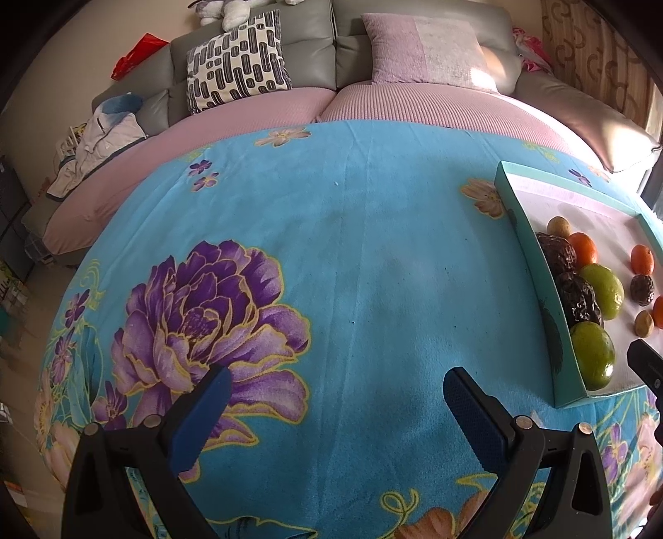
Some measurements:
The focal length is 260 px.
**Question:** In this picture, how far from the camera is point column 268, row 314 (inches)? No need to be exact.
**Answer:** about 6 in

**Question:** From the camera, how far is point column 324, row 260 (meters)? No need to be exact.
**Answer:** about 0.18 m

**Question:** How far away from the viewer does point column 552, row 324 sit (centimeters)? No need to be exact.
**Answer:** about 11 cm

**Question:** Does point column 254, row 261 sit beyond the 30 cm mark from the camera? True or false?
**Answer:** false

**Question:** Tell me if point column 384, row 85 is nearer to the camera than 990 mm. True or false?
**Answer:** true

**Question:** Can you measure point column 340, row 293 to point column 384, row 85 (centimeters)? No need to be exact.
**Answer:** about 68 cm

